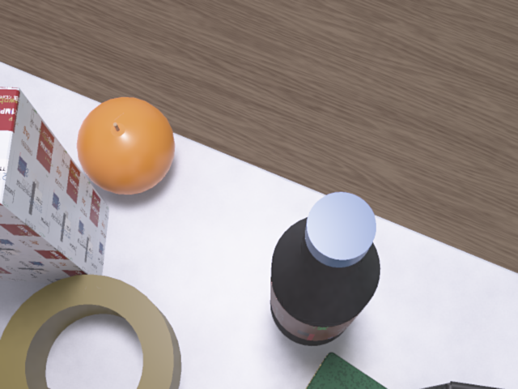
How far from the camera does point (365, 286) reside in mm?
397

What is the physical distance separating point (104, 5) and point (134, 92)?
219 millimetres

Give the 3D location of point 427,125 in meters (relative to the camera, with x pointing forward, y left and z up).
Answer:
(1.567, -0.346, 0.142)

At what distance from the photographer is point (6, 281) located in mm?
558

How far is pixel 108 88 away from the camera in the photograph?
159.7 cm

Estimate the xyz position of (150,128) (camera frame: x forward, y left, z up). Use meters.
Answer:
(0.527, 0.075, 0.046)

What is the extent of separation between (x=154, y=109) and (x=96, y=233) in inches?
3.80

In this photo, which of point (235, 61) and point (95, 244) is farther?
point (235, 61)

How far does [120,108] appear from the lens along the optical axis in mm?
529

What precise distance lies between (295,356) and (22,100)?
0.897 ft

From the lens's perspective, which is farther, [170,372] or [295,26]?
[295,26]

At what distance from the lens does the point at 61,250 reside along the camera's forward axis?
447 millimetres

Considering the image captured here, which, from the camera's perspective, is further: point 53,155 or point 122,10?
point 122,10

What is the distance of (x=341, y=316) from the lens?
1.334 ft

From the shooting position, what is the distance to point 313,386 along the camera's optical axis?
50.8 cm

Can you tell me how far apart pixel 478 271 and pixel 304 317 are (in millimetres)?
199

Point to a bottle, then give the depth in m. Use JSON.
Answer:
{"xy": [324, 270], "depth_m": 0.354}

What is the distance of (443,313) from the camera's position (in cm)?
54.8
